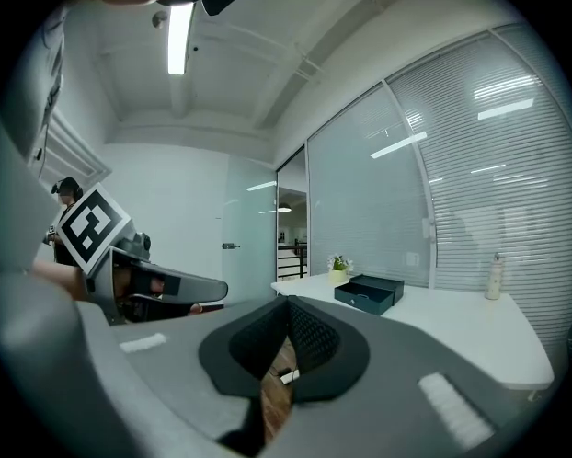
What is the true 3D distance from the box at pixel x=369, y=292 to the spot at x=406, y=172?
0.79 meters
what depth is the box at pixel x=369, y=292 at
0.60 meters
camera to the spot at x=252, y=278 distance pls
2.11 meters
